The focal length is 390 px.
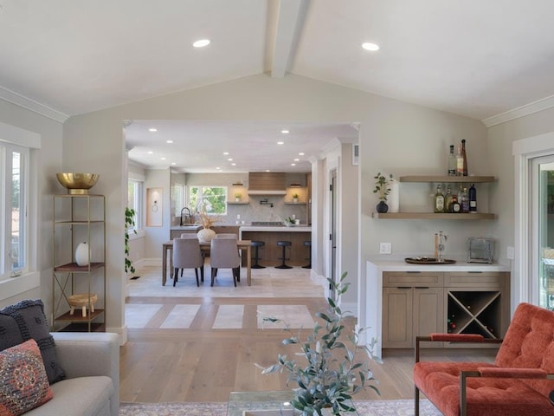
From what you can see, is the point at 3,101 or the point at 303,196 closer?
the point at 3,101

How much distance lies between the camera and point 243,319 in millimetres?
5137

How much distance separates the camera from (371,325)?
3988 mm

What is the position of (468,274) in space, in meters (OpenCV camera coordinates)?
(1.87, 0.65, 3.82)

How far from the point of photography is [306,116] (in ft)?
13.4

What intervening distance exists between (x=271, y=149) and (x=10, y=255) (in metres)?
4.49

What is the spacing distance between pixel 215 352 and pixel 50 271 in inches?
72.0

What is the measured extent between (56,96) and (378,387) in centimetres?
375

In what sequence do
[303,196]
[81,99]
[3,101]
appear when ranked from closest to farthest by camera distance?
1. [3,101]
2. [81,99]
3. [303,196]

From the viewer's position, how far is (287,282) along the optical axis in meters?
7.63

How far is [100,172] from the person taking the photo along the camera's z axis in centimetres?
411

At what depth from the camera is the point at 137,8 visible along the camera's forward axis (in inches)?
93.1

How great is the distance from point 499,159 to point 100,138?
13.5 feet

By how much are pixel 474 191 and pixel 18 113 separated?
4.37 metres

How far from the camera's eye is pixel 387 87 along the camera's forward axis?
3.86 m

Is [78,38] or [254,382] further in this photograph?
[254,382]

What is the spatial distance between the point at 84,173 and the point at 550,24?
13.0 feet

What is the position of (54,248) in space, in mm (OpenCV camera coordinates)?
(-2238, 406, 3941)

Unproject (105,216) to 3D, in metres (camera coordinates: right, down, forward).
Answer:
(-1.81, 0.09, 4.11)

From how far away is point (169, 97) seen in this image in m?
4.09

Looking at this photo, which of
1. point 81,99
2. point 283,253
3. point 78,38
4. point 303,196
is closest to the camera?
point 78,38

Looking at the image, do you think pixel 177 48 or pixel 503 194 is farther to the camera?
pixel 503 194

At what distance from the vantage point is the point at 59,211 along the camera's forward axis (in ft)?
13.2
